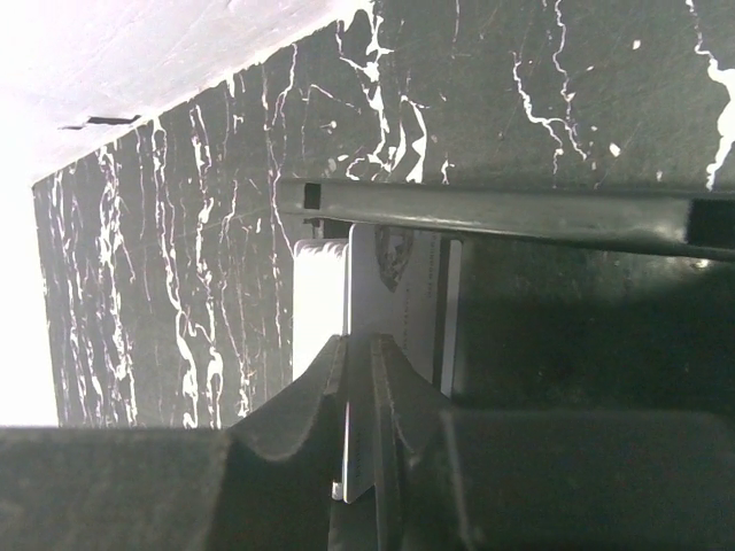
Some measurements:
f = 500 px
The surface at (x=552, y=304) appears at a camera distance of 17 cm.
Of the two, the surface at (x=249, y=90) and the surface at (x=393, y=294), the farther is the surface at (x=249, y=90).
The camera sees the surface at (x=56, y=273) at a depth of 59 cm.
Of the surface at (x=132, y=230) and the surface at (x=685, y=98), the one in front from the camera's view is the surface at (x=685, y=98).
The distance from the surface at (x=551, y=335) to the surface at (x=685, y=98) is 8 cm.
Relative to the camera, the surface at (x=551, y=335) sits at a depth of 17 cm.
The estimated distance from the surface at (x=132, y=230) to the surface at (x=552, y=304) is 37 cm.
